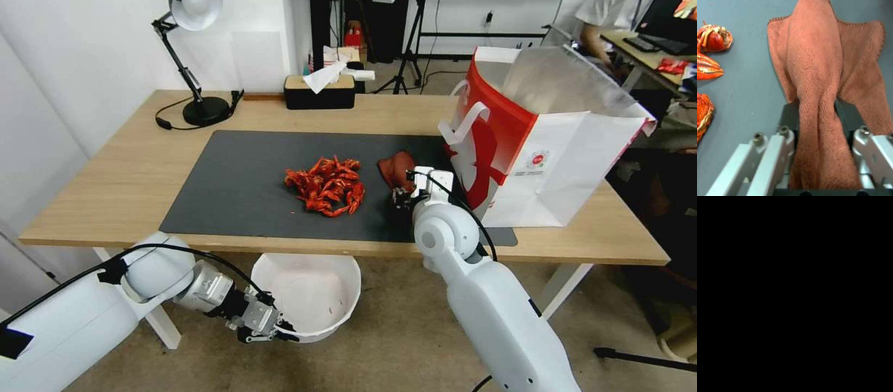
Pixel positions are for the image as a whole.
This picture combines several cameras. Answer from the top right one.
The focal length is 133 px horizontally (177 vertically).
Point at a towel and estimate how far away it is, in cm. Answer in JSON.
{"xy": [817, 62], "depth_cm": 11.2}
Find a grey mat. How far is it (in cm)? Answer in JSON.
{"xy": [748, 86], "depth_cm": 15.5}
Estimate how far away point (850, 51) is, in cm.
14.7
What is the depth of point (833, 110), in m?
0.11
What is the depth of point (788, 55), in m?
0.12
